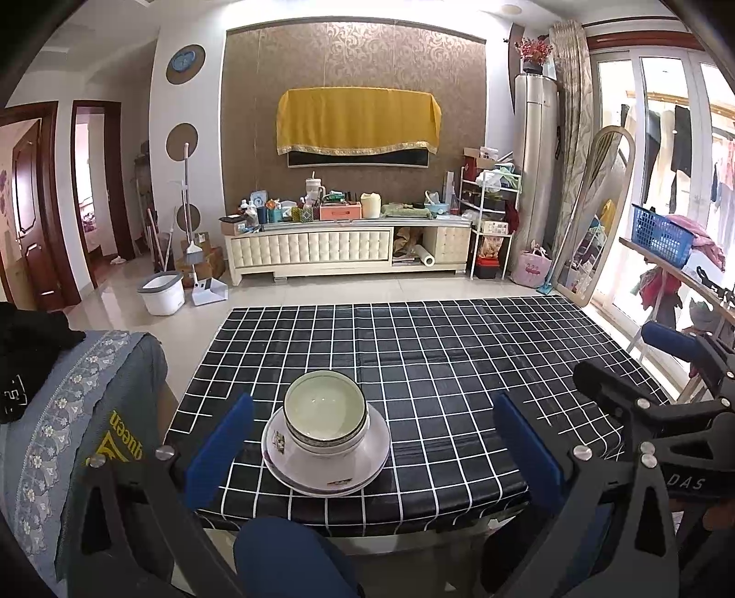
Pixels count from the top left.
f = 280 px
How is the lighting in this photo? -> The room is brightly lit, with strong daylight coming through the glass doors on the right.
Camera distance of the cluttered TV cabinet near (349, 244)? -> Roughly 6.0 feet.
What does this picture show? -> It shows a living room with bowls and plates stacked on a table covered by a black cloth with white grid lines, gripper arms in the foreground, and a cluttered low cabinet against the far wall.
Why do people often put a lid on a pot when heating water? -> A lid traps heat and steam, so the water boils faster.
